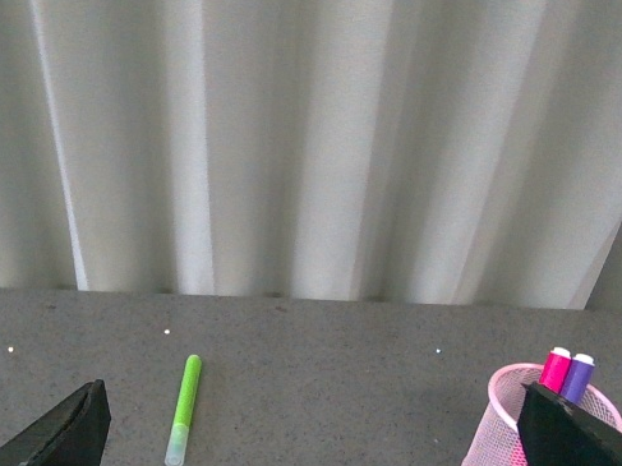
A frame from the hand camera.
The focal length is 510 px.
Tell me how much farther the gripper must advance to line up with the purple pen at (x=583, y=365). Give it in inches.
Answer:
Approx. 7.7 in
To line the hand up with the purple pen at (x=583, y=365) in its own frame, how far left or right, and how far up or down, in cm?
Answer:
20.9 cm right / 14.4 cm down
